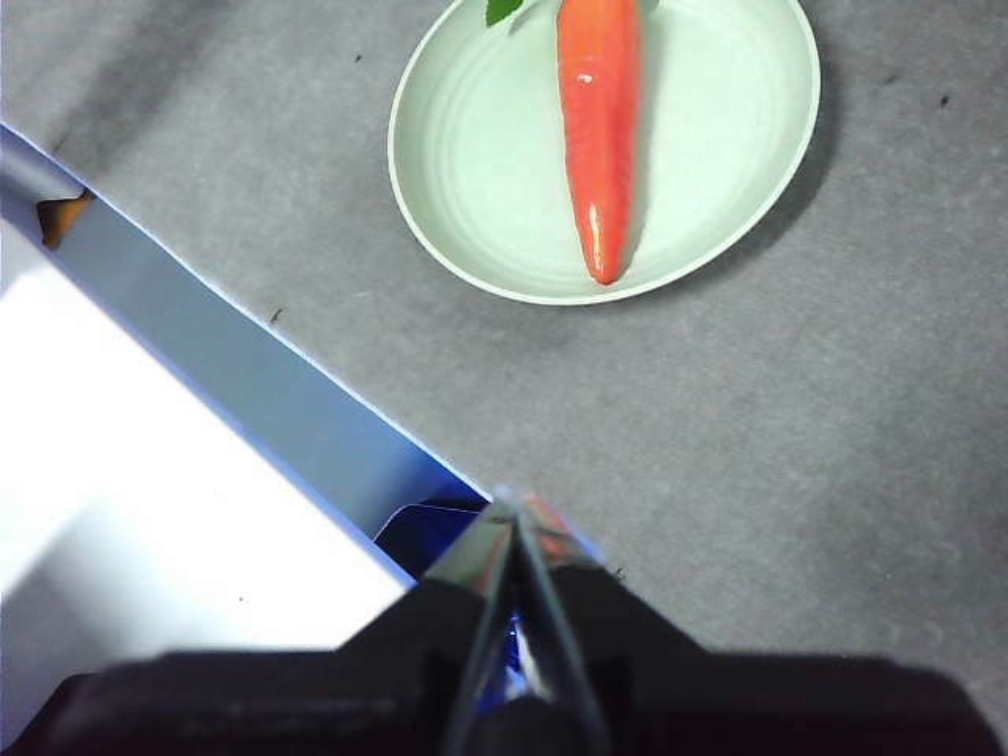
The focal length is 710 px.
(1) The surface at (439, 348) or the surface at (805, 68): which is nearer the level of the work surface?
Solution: the surface at (439, 348)
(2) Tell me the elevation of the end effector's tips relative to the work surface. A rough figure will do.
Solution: 17 cm
